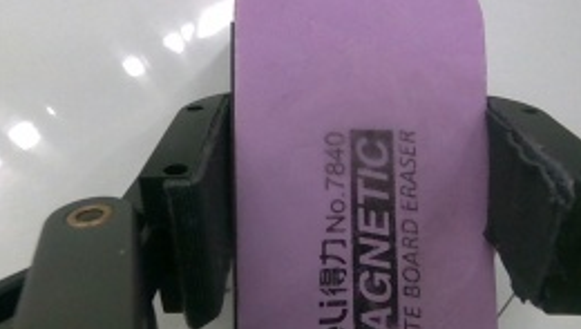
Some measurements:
Question: From where this photo was taken, how far away is the spot at column 398, row 30? Use a full sentence.
Answer: The camera sees the spot at column 398, row 30 at a depth of 10.2 cm.

Question: Estimate depth: the spot at column 5, row 296. Use a full sentence.
Answer: The z-distance from the camera to the spot at column 5, row 296 is 7.4 cm.

Question: Let me know the depth of the spot at column 327, row 224. Use a full sentence.
Answer: Seen from the camera, the spot at column 327, row 224 lies at a depth of 9.7 cm.

Question: From the viewpoint of this shot, is the spot at column 403, row 168 under 23 cm away?
Answer: yes

Question: Estimate how far from the lens the spot at column 490, row 173 is. Use a full sentence.
Answer: The spot at column 490, row 173 is at a depth of 9.9 cm.

Question: Compute the depth of the spot at column 293, row 287 in camera coordinates. Use a full sentence.
Answer: The distance from the camera to the spot at column 293, row 287 is 9.4 cm.

Question: Say how far the spot at column 293, row 287 is from the spot at column 327, row 224. Use a full sentence.
Answer: The distance of the spot at column 293, row 287 from the spot at column 327, row 224 is about 1.4 cm.

Question: What is the distance between the spot at column 5, row 296 and the spot at column 403, row 168, measured point to point? Use a full sentence.
Answer: distance from the spot at column 5, row 296 to the spot at column 403, row 168 is roughly 7.2 cm

